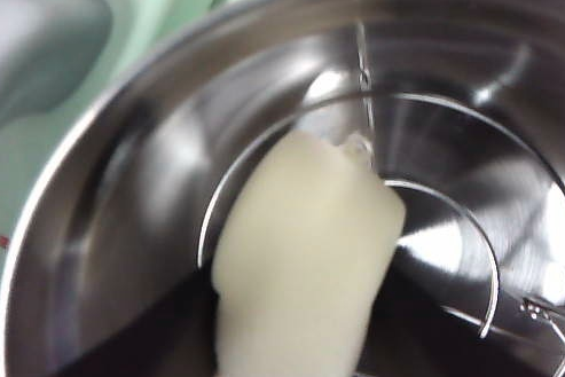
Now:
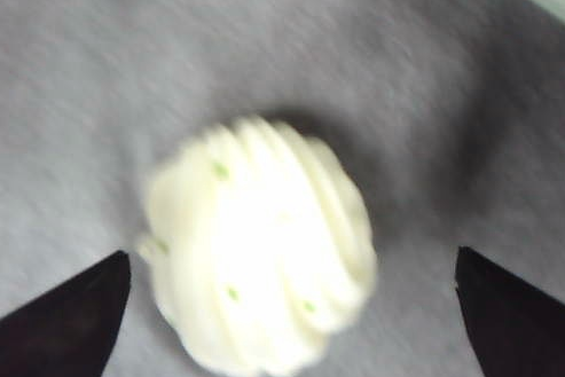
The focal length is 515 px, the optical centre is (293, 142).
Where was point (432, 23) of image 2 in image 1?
out of view
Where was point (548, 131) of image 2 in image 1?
out of view
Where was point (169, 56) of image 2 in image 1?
out of view
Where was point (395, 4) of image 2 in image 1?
out of view
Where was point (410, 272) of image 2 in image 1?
out of view
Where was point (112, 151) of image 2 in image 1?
out of view
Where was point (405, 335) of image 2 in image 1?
out of view
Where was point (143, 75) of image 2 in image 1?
out of view
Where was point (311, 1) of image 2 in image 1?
out of view
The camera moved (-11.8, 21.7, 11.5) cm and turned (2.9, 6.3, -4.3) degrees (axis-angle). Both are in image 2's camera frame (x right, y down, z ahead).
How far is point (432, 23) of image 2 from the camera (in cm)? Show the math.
In image 1: out of view, so can't triangulate
Depth by eye ~ 13.0 cm
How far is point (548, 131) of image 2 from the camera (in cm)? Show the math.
In image 1: out of view, so can't triangulate
Depth by eye ~ 13.2 cm
